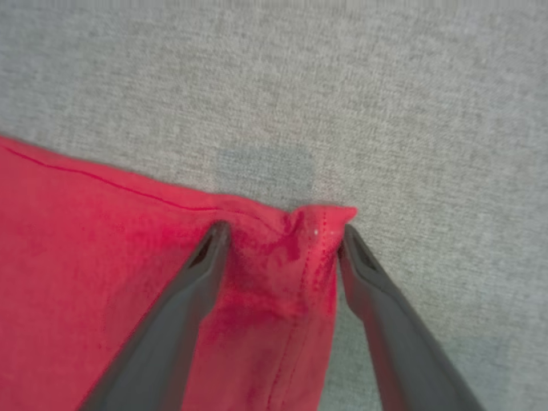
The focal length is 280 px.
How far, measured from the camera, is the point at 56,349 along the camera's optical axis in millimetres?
100

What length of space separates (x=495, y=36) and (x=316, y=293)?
111 millimetres

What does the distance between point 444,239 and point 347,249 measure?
40 millimetres

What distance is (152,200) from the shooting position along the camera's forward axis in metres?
0.095

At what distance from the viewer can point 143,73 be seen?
0.311 ft

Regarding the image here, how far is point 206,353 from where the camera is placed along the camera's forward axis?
0.101 meters

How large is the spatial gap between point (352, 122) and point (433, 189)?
0.037 m

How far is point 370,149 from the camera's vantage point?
9.8 centimetres

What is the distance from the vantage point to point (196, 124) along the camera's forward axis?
96 millimetres

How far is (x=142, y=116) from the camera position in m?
0.096

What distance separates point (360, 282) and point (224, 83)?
78mm

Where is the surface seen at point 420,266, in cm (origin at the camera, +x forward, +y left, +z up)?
(10.1, -5.2, -2.2)

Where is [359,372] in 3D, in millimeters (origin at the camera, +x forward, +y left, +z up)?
(104, -32, -62)

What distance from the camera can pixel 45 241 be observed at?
0.097 meters

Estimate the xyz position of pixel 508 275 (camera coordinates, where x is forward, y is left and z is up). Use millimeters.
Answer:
(102, -87, -26)

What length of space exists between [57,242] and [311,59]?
0.111 m

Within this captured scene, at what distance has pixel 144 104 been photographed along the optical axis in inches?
3.75
